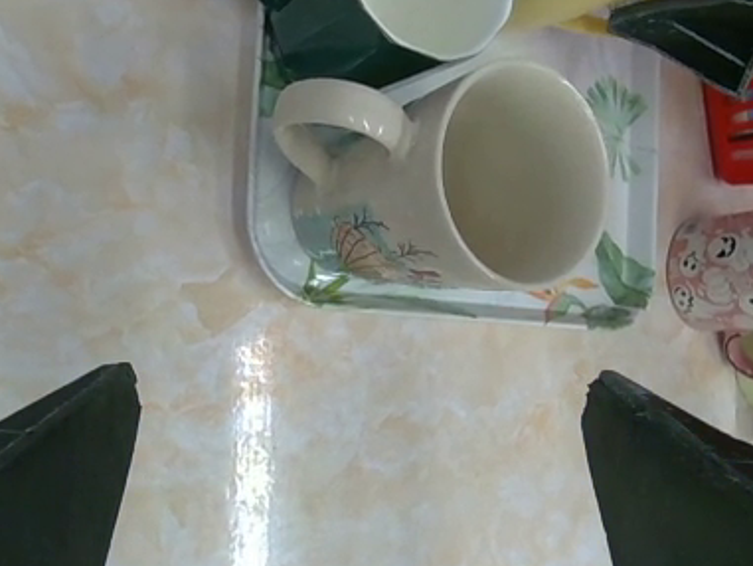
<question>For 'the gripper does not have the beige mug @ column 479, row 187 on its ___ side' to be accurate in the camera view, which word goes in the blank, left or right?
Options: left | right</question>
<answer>left</answer>
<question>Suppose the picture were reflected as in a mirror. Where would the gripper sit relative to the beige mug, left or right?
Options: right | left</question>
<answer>right</answer>
